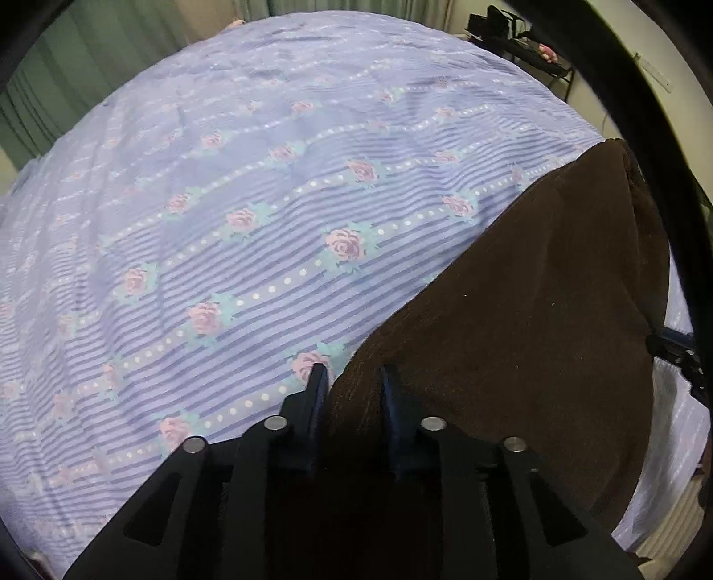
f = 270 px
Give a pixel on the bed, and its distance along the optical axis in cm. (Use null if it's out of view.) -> x=201, y=223, 16 cm
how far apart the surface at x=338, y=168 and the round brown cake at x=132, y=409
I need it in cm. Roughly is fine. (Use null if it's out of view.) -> null
